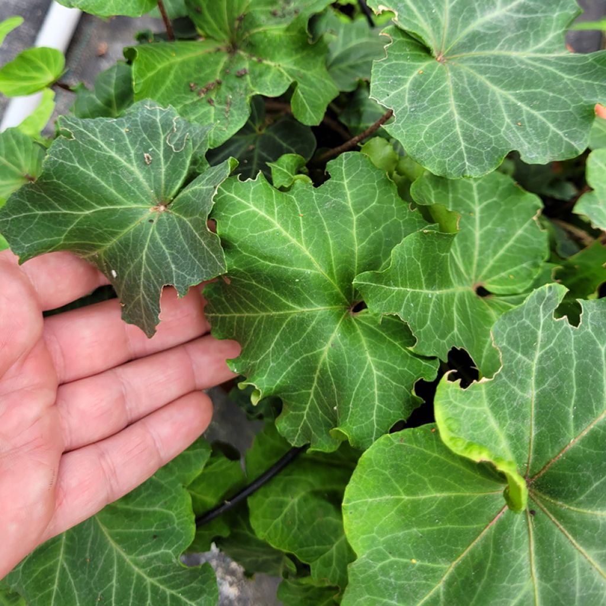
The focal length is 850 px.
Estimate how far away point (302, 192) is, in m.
0.334
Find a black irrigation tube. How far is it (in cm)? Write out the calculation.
Position in the image: (250, 486)
Opposite edges: (197, 526), (306, 445)
Size in pixels = sqrt((306 - 197)^2 + (526 - 445)^2) = 136 px
Real size ≈ 6.1 cm
Depth = focal length * real size / size in pixels = 850 * 6.1 / 136 = 38.1 cm
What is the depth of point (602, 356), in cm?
31.1
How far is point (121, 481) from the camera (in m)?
0.374
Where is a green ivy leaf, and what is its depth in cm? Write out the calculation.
Position in the image: (316, 302)
Opposite edges: (295, 183), (335, 448)
Size in pixels = sqrt((335 - 295)^2 + (448 - 183)^2) = 268 px
Real size ≈ 10.6 cm
Depth = focal length * real size / size in pixels = 850 * 10.6 / 268 = 33.6 cm
